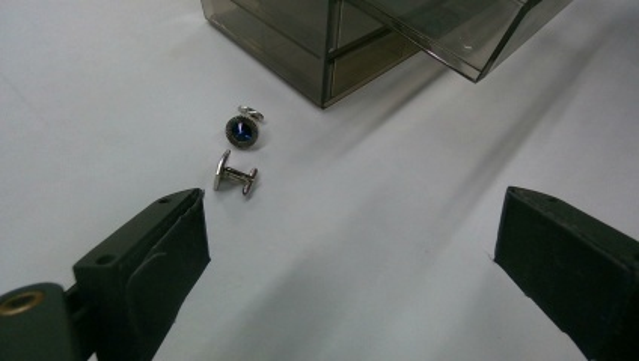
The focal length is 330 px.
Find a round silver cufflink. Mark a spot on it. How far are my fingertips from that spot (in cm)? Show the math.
Where the fingertips would meet: at (347, 202), depth ≈ 11.4 cm
Round silver cufflink: at (243, 131), depth ≈ 17.9 cm
Forward = object depth - fingertip depth = 17.9 - 11.4 = 6.5 cm
Right of the fingertips ≈ -5.1 cm
Down from the fingertips ≈ -3.4 cm
Straight-line distance = √(forward² + right² + down²) = √(6.5² + (-5.1)² + (-3.4)²) = 8.9 cm
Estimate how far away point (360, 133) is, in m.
0.197
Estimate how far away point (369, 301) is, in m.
0.144
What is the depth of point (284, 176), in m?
0.176
